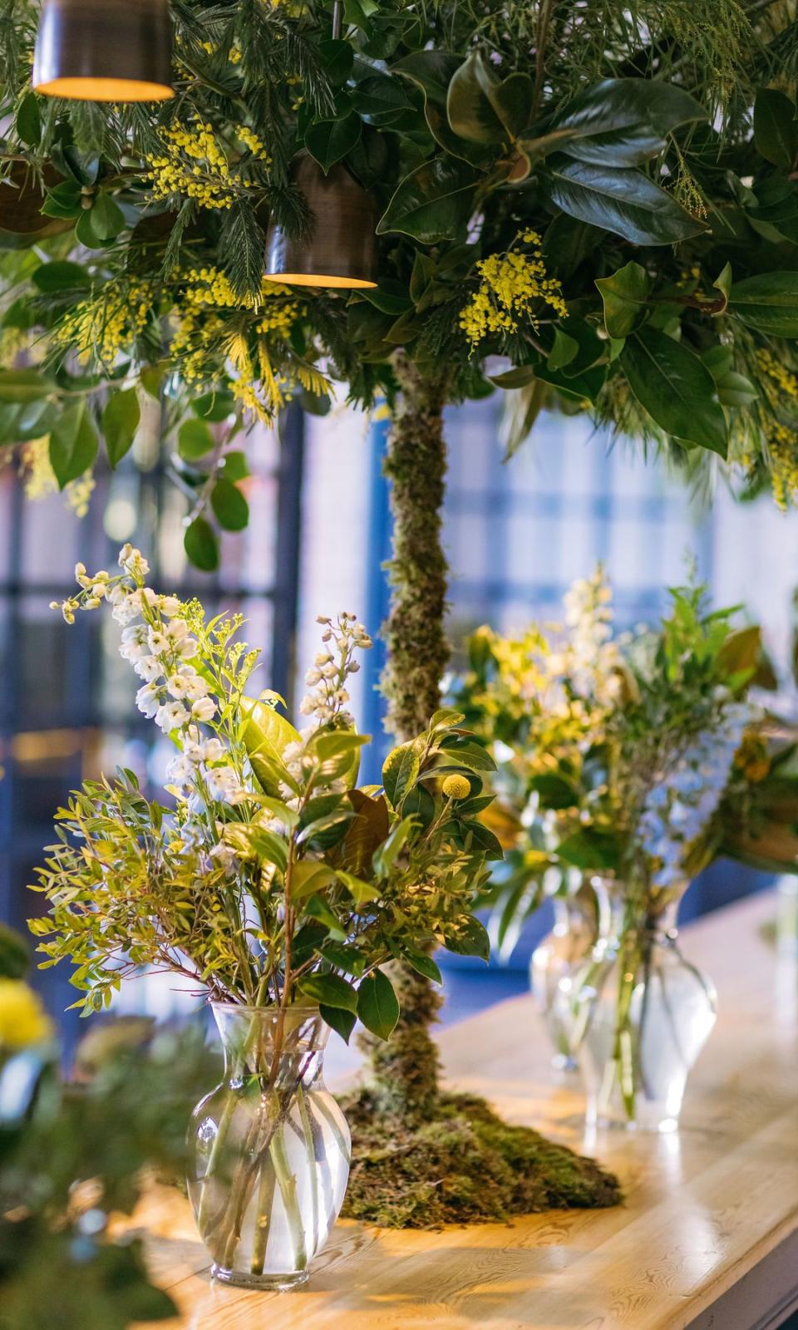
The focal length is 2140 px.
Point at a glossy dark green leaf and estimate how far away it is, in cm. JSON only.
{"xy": [618, 203], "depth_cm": 161.6}
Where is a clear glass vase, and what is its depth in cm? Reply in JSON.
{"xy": [269, 1150], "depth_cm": 165.5}
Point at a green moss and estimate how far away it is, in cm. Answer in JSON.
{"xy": [462, 1167], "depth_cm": 192.5}
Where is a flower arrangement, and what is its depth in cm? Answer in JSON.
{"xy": [265, 891], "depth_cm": 168.0}
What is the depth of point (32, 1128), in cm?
132.7
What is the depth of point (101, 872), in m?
1.649
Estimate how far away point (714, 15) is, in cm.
170.8
